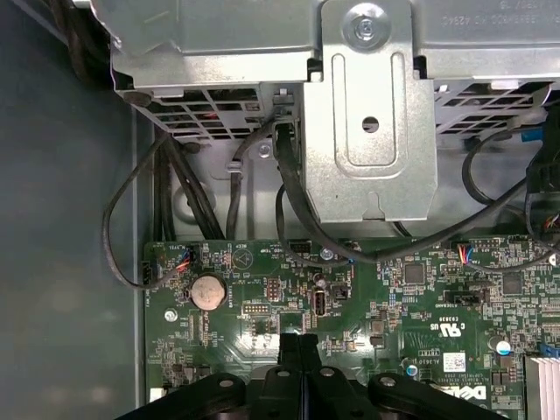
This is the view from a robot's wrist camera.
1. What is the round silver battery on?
It is on the green circuit board.
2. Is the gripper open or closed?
The gripper is closed.
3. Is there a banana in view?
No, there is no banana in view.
4. Judging by the image, how wide do you think the coin battery near column 208, row 291 is? Round it. Say it as you would aloud.
Two centimetres.
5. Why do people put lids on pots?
A lid keeps heat in so food cooks faster.
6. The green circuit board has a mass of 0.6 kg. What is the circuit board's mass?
0.6 kg
7. What is the distance between the camera and the thing near column 367, row 115? Round it. Say it as you would aloud.
Thirteen centimetres.
